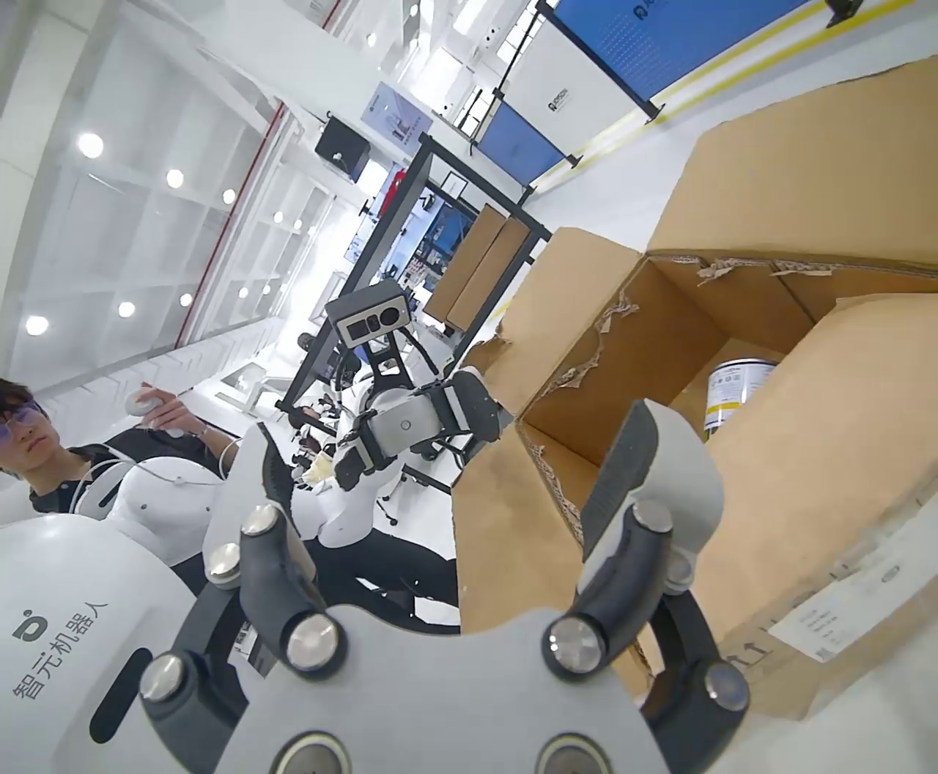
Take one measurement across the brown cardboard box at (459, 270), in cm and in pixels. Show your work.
Real size ≈ 30.1 cm
Opposite edges: (431, 316), (496, 211)
Size in pixels = √((496 - 431)² + (316 - 211)²) = 123 px
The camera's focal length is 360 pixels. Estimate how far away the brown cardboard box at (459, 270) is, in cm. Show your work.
Distance = focal length × real size / size in pixels = 360 × 30.1 / 123 = 88.1 cm
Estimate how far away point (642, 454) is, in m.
0.08
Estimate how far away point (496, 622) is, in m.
0.26
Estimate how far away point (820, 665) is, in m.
0.18
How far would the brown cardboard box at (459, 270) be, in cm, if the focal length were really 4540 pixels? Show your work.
Distance = focal length × real size / size in pixels = 4540 × 30.1 / 123 = 1111.0 cm
